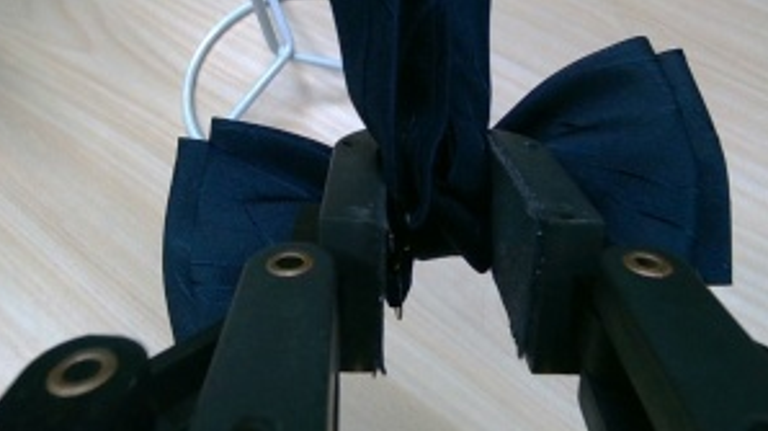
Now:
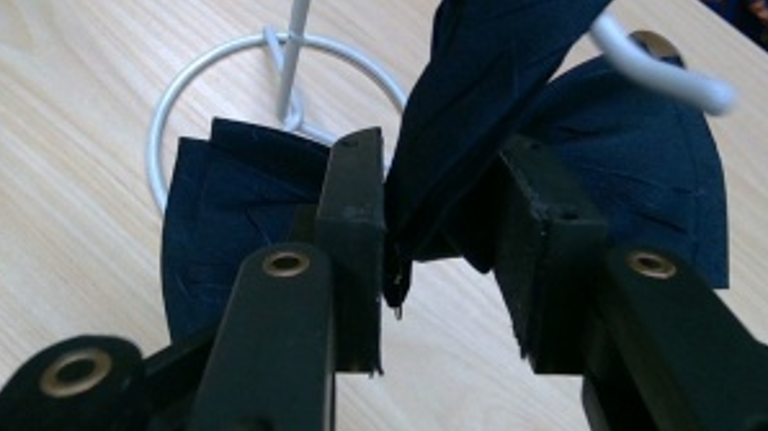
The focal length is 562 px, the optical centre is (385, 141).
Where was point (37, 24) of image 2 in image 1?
[93, 30]
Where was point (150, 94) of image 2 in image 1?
[181, 63]
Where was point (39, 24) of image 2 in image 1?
[95, 30]
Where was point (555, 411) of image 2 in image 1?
hidden
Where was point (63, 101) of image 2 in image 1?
[118, 83]
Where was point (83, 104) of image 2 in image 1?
[133, 81]
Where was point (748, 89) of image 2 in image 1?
out of view
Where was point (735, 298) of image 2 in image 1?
out of view
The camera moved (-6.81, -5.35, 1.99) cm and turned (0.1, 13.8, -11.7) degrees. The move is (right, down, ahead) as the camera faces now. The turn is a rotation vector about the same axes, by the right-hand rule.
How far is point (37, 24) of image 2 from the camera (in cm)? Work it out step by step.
In image 1: (93, 30)
Lens distortion: small
Without the rotation = (93, 30) rotated by (-0.1, -13.8, 11.7) degrees = (-70, -70)
Disparity in x = -70 - 37 = -107 px
Pixels from centre = -70 - 385 = -455 px
Depth = (focal length * move right - pixels from centre * move ahead) / disparity = (562 * (-6.81) - (-455) * 1.99) / (-107) = (-3827.22 - (-905.45)) / (-107) = -2921.77 / (-107) = 27.3 cm
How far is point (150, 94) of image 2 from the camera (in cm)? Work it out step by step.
In image 1: (181, 63)
Lens distortion: small
Without the rotation = (181, 63) rotated by (-0.1, -13.8, 11.7) degrees = (35, -5)
Disparity in x = 35 - 150 = -115 px
Pixels from centre = 35 - 385 = -350 px
Depth = (focal length * move right - pixels from centre * move ahead) / disparity = (562 * (-6.81) - (-350) * 1.99) / (-115) = (-3827.22 - (-696.5)) / (-115) = -3130.72 / (-115) = 27.2 cm
